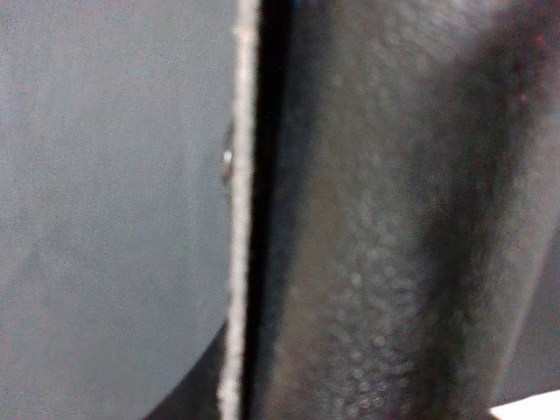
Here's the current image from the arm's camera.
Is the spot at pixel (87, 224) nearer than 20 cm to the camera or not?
No.
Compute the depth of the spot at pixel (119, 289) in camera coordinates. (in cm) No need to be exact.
37 cm.
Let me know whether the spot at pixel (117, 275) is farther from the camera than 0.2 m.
Yes.
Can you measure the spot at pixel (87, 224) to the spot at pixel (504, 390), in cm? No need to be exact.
33 cm.
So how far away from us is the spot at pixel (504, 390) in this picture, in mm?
409 mm.
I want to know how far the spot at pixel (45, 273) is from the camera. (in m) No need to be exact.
0.36 m.
